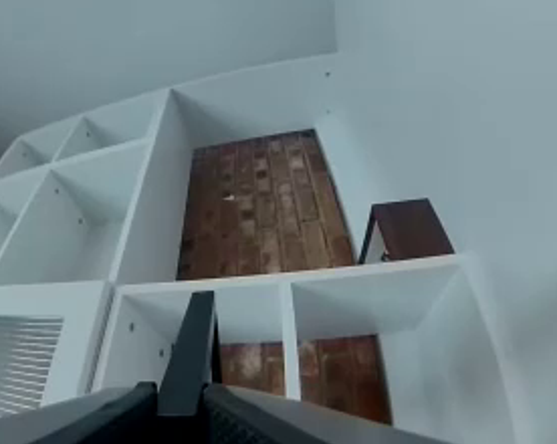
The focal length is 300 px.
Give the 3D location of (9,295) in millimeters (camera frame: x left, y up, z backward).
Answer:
(446, -128, -375)

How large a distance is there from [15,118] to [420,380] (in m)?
1.69

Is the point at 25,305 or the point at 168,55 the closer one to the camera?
the point at 25,305

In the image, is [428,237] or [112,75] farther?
[112,75]

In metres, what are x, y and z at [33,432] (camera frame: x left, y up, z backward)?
(0.054, -0.052, -0.047)

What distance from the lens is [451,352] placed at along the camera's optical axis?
431 millimetres

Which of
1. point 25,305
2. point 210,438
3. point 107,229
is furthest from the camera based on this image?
point 107,229

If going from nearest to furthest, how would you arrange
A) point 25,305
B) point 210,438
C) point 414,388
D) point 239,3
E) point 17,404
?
point 210,438, point 17,404, point 25,305, point 414,388, point 239,3

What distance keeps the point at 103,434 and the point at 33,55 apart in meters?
1.39

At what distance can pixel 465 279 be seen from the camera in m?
0.41

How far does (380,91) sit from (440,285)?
418 millimetres

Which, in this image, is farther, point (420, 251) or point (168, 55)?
point (168, 55)

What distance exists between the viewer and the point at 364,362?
2.005ft

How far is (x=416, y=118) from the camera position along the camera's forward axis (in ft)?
1.70

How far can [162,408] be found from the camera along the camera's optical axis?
0.09 m

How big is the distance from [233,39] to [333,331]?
3.173 ft

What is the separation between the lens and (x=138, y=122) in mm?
893

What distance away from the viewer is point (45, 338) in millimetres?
336

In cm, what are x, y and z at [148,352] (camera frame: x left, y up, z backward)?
(21.0, -22.4, -45.7)

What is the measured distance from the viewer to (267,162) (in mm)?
1035

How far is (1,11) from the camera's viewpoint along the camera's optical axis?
0.70 meters

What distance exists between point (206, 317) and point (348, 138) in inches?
34.71

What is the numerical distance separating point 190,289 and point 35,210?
1.664ft
